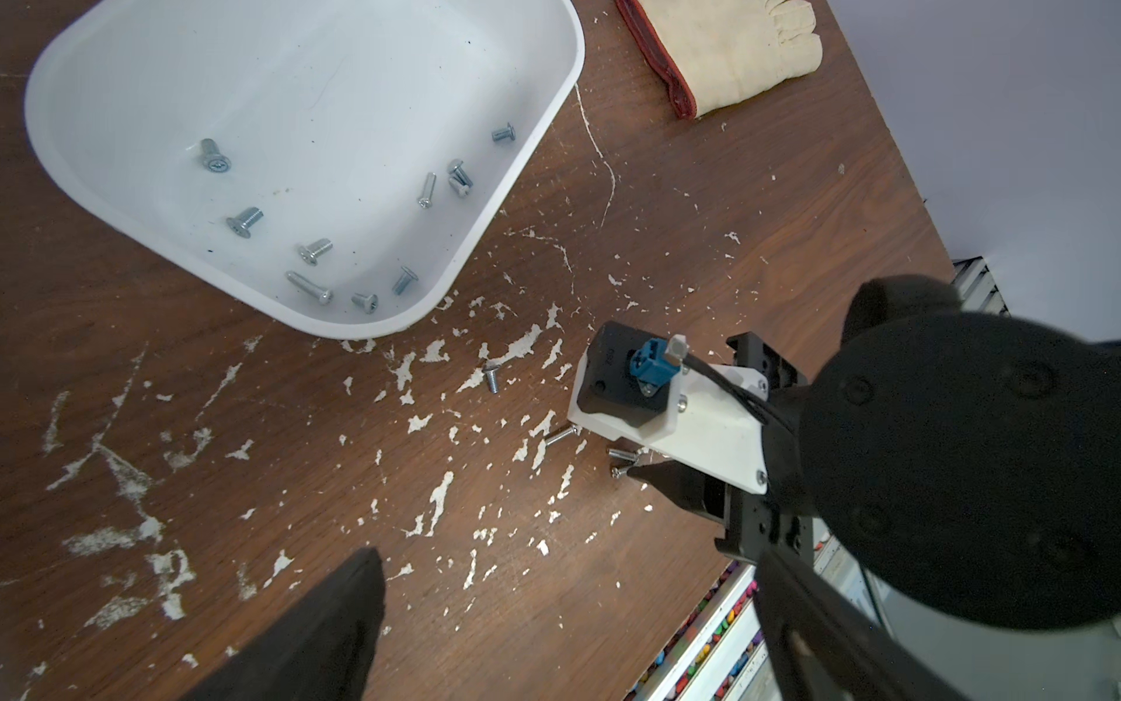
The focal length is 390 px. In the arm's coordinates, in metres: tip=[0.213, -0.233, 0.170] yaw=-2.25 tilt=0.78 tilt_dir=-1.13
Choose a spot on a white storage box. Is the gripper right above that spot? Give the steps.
White storage box: at (243, 92)
Where the gripper would land: (461, 491)
Error right in the picture ~ -0.132 m
Error up in the picture ~ 0.206 m
Picture right, in the arm's axes = (cos(yaw), sin(yaw)) = (cos(-2.25), sin(-2.25)) = (-0.628, -0.778)
Picture up, in the arm's axes = (-sin(yaw), cos(yaw)) = (0.778, -0.628)
Move = error right * picture right + error up * picture up = -0.132 * (-0.628, -0.778) + 0.206 * (0.778, -0.628) = (0.243, -0.027) m
Goal = tip + move = (0.213, -0.233) + (0.243, -0.027) = (0.456, -0.260) m
Distance to move = sqrt(0.243**2 + (-0.027)**2) = 0.244 m
Lined up (within 0.02 m)? 0.244 >= 0.02, so no
